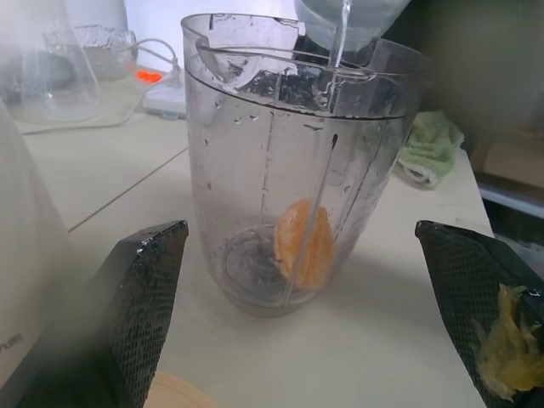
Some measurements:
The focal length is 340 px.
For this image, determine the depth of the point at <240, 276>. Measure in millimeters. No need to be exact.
206 mm.
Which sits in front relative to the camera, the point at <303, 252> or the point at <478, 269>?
The point at <478, 269>.
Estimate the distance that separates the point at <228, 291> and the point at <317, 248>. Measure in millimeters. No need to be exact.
74 mm.
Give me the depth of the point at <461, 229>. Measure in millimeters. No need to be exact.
83 mm.
